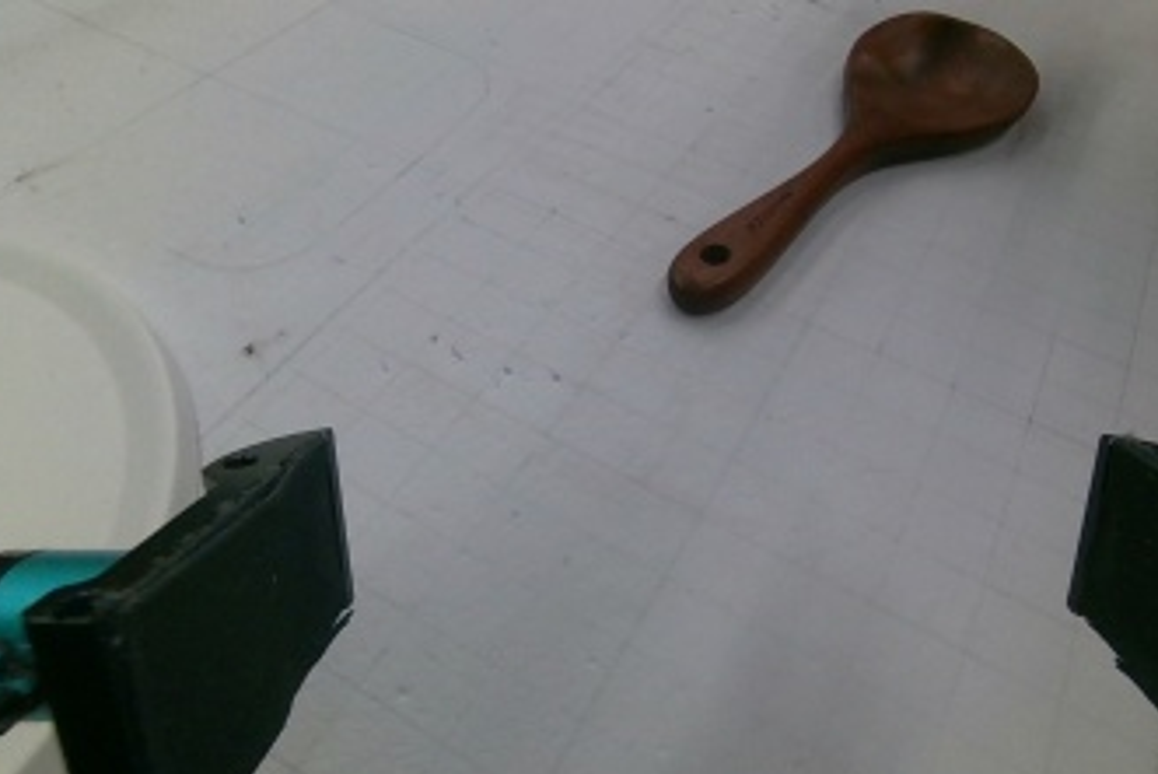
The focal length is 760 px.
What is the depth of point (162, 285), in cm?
23.2
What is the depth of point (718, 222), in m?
0.25
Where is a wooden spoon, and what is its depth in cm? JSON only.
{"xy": [939, 78], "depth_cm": 30.6}
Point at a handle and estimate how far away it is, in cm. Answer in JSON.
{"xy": [718, 267], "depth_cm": 23.4}
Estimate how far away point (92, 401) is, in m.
0.20
